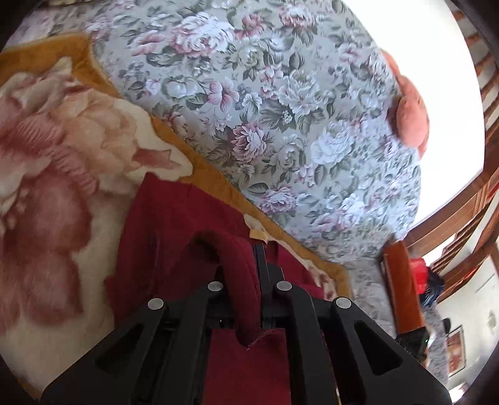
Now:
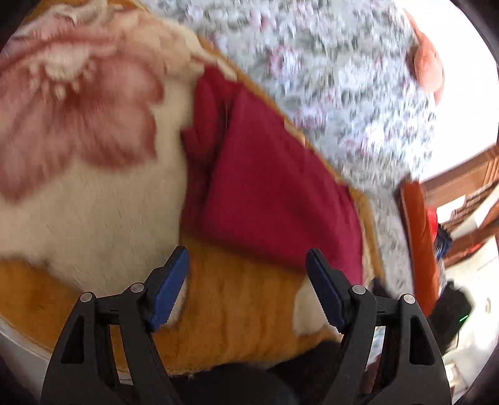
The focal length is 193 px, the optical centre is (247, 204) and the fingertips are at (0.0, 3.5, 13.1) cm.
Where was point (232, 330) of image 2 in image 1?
out of view
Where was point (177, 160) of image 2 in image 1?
[101, 310]
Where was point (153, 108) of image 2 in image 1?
[77, 253]
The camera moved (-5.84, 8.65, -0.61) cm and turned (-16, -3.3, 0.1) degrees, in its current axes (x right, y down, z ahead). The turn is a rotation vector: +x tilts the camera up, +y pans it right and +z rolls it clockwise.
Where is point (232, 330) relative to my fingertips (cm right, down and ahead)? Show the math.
Same point in image 1: out of view, so can't triangulate
Estimated depth: about 12.2 cm
Right of the camera: about -1.1 cm
Down from the camera: about 9.5 cm
Offset = (right, down, depth) - fingertips = (-1.1, 9.5, 12.2) - (0.0, 3.5, 13.1) = (-1.1, 6.0, -0.9) cm
Between the fingers? no
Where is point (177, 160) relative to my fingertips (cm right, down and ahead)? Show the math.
Same point in image 1: (101, 310)
Lens distortion: too large to triangulate
Estimated depth: about 13.5 cm
Right of the camera: about -5.2 cm
Down from the camera: about -3.3 cm
Offset = (right, down, depth) - fingertips = (-5.2, -3.3, 13.5) - (0.0, 3.5, 13.1) = (-5.2, -6.8, 0.4) cm
Between the fingers? no
